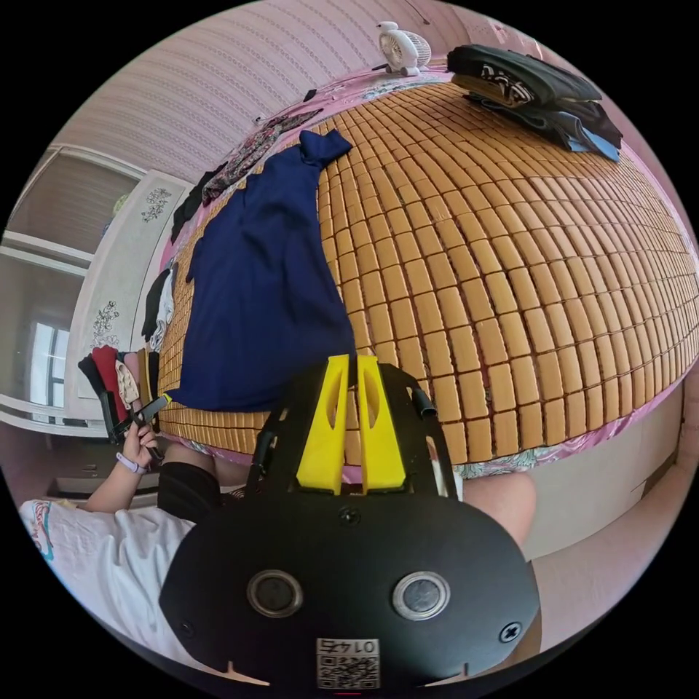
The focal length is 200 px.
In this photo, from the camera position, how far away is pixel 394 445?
2.65 inches

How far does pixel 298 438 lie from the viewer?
0.07 metres

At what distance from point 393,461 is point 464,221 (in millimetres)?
208

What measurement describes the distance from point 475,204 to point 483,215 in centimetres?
1.7

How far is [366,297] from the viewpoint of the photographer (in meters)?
0.19

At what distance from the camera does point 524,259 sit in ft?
0.41

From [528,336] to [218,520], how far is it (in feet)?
0.67

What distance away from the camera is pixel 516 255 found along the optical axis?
0.13 metres

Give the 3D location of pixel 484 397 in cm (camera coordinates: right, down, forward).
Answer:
(10.1, 3.0, 13.4)

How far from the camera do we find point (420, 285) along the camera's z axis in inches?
6.58

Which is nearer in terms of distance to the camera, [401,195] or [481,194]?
[481,194]

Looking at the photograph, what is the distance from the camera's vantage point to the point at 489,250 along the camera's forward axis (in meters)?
0.14

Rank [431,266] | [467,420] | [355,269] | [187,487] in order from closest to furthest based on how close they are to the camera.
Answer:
[467,420], [431,266], [355,269], [187,487]

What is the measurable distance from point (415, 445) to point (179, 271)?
36.86 inches

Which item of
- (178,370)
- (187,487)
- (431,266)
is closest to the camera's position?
(431,266)

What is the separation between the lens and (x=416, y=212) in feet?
0.57

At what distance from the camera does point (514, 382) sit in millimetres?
125

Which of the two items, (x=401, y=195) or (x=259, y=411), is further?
(x=259, y=411)

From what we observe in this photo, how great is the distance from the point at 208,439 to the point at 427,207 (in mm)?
480

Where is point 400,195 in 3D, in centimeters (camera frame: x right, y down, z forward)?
(5.6, -18.4, 18.7)

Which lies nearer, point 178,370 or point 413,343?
point 413,343

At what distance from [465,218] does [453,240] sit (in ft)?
0.10

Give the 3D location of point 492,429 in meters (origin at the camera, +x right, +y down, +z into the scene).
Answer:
(0.108, 0.055, 0.129)
